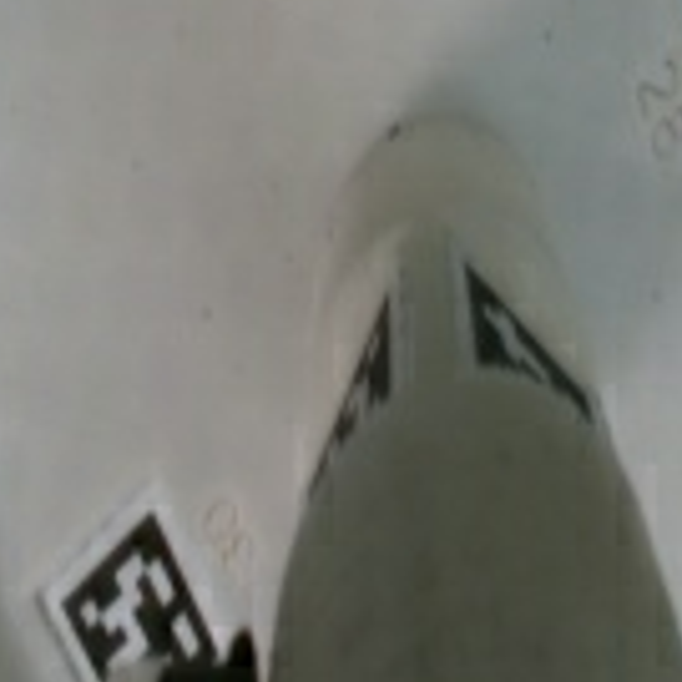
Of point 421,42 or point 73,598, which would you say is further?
point 73,598

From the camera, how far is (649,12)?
0.397 ft

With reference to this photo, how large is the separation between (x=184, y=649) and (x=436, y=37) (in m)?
0.076

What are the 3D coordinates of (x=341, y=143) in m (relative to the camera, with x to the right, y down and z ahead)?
(0.000, -0.018, 0.127)

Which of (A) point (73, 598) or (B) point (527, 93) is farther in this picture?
(A) point (73, 598)

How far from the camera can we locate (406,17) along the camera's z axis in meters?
0.122

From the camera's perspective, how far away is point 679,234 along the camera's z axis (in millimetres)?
129

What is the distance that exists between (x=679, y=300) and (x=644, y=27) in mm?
28

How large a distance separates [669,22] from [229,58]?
0.069 m

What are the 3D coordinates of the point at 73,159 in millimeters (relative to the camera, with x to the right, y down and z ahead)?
(-41, -16, 129)

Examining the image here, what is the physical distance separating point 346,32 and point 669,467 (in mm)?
72

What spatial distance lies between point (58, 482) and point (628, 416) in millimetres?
99

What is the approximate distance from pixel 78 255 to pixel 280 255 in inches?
1.26

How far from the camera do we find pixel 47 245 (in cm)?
13.2

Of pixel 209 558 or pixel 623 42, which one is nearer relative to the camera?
pixel 623 42

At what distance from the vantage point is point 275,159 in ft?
0.419

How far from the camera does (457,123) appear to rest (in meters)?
0.125

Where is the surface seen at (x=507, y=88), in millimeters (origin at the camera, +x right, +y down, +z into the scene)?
(26, -23, 124)

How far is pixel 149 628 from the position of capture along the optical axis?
5.80 inches

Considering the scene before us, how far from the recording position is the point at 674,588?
0.145 meters

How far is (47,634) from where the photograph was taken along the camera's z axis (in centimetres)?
14.8
